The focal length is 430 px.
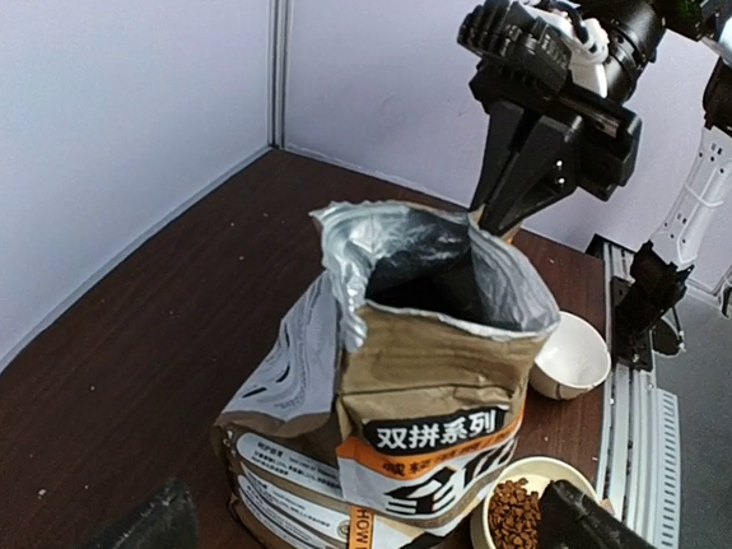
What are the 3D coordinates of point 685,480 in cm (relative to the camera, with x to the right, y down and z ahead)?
(40.4, 25.5, 39.3)

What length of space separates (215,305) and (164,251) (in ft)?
0.480

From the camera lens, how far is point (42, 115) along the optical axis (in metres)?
0.394

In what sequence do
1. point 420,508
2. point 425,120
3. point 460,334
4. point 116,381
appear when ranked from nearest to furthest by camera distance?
point 460,334, point 420,508, point 116,381, point 425,120

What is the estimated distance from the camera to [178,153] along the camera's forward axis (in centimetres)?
65.7

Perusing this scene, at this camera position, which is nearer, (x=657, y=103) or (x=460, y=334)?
(x=460, y=334)

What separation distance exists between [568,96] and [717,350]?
26.17 inches

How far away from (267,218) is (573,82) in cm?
56.4

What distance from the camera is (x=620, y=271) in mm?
697

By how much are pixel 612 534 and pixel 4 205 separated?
0.592 meters

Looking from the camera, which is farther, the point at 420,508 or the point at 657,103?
the point at 657,103

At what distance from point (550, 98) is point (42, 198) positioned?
1.843ft

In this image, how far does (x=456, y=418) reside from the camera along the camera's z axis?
150 mm

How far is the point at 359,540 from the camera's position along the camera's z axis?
0.219 m

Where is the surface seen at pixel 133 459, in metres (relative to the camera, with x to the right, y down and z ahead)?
(-0.239, 0.187, 0.367)

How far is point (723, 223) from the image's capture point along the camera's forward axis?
2.001ft

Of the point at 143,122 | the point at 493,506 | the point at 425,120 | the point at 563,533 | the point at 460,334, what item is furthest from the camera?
the point at 425,120

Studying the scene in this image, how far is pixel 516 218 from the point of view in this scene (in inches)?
9.16

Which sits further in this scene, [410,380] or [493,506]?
[493,506]

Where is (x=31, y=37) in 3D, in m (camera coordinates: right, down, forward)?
(-0.379, -0.274, 0.335)

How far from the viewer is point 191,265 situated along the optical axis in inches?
23.09

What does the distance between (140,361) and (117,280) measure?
0.157m

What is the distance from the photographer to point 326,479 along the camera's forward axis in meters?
0.220
